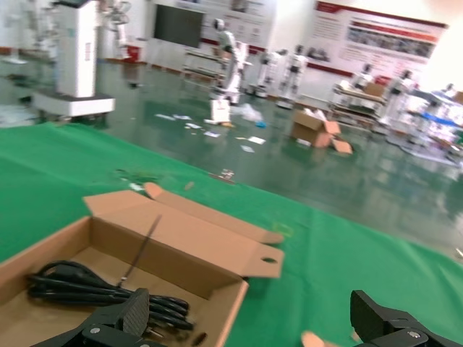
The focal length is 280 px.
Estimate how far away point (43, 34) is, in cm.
456.5
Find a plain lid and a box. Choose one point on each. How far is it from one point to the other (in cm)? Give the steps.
Plain lid: pixel (239, 254), depth ≈ 43.6 cm
Box: pixel (311, 129), depth ≈ 385.5 cm
Offset in the image plane ≈ 129.2 cm
Depth offset = 385.5 - 43.6 = 341.9 cm
Total distance = √(offset in the image plane² + depth offset²) = √(129.2² + 341.9²) = 365.5 cm
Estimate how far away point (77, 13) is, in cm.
246.5
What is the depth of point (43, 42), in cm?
460.1
